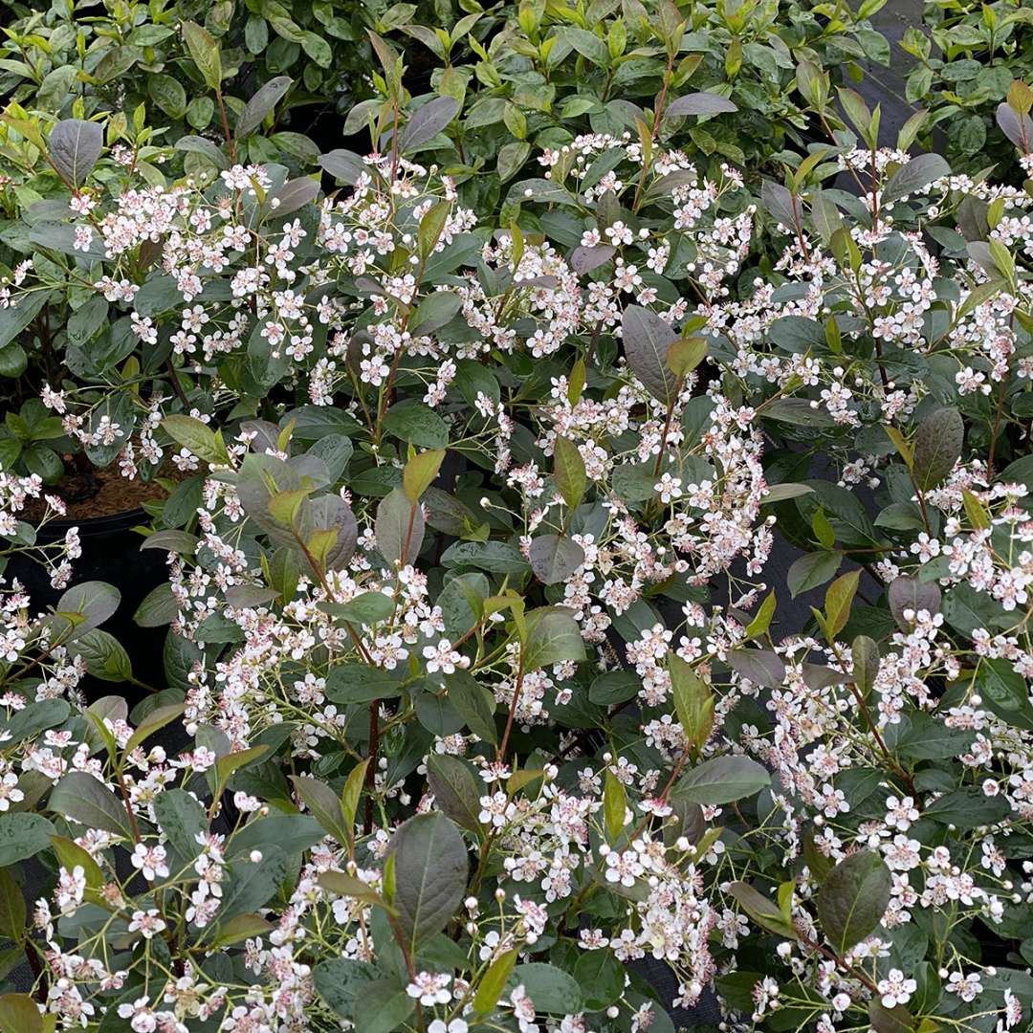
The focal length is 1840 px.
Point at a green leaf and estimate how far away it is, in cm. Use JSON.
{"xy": [428, 874], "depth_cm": 94.8}
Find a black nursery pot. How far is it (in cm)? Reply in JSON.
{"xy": [112, 569], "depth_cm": 155.2}
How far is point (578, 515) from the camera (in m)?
1.152
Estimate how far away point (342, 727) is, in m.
1.122
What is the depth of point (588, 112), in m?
1.502
